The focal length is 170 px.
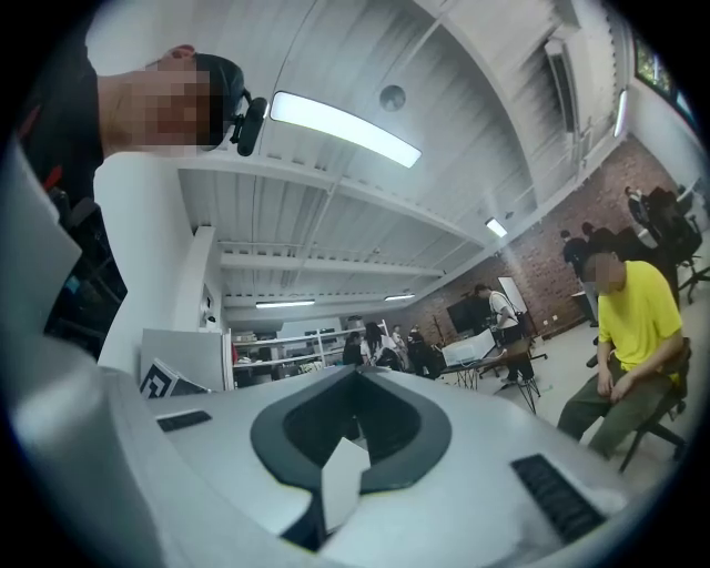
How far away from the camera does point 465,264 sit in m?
4.410

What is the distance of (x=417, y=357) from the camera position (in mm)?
3085

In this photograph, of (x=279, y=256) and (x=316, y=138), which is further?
(x=279, y=256)

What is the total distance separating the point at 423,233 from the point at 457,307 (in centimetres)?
221.3

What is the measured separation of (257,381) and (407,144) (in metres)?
3.911

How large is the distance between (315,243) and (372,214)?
0.978 metres

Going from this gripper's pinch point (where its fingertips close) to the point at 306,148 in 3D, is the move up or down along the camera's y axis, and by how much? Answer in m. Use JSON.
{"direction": "up", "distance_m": 1.296}

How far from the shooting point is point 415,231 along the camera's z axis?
2.908 m

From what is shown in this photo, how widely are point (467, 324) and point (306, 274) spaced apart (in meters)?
3.934

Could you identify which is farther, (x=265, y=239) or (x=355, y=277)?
(x=355, y=277)

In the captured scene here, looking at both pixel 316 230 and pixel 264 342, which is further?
pixel 264 342

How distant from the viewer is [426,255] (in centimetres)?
387.5

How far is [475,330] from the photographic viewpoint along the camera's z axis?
3419 mm

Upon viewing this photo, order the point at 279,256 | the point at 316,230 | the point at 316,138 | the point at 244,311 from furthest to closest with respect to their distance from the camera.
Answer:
the point at 244,311 → the point at 279,256 → the point at 316,230 → the point at 316,138

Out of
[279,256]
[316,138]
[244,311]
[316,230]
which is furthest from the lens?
[244,311]

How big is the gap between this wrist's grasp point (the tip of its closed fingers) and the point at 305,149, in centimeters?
181.9

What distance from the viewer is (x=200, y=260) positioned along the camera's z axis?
4.729 ft

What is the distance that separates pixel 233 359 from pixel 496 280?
5303mm

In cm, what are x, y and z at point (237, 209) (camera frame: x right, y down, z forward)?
(-135.3, -83.3, 164.5)

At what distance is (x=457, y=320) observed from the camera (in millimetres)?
3799

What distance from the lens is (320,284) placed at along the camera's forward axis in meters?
3.894

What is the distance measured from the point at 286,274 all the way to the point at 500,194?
4.409 metres

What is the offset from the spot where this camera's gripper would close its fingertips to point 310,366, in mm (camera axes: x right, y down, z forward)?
(-585, 1107, 1971)

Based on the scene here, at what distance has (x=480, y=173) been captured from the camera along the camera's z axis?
6.243ft

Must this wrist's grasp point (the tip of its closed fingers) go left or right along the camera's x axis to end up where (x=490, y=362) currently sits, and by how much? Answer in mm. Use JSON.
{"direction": "right", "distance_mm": 1393}

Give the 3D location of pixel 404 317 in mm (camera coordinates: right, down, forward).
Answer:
(1937, 1441, 6245)

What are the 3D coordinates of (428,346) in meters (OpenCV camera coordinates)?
(1.518, 1.348, 3.124)
